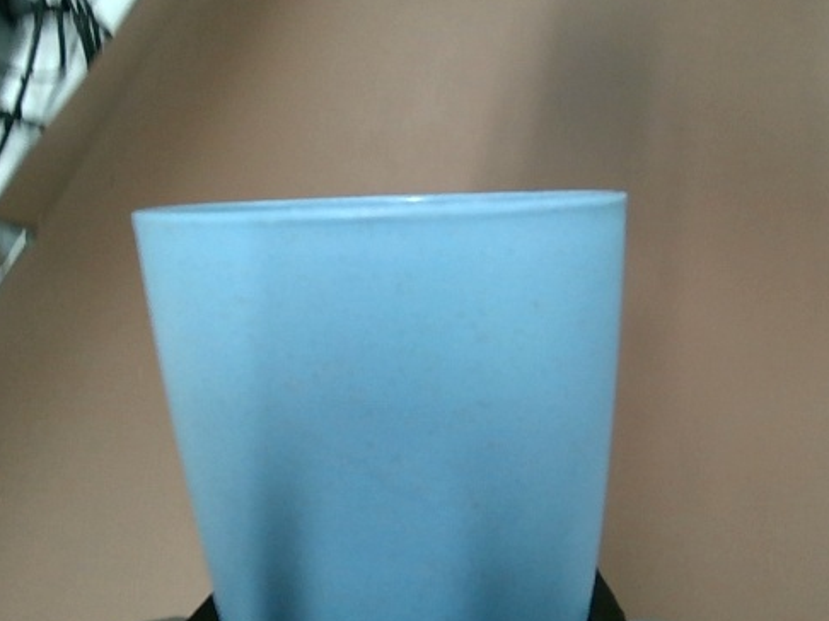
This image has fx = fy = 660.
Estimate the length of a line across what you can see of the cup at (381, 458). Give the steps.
Real size ≈ 6.7 cm
Edge pixels: (181, 458), (608, 458)
Size in pixels = 608 − 181 = 427 px
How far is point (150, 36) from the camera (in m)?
0.595
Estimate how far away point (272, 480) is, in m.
0.090
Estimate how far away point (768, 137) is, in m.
0.626
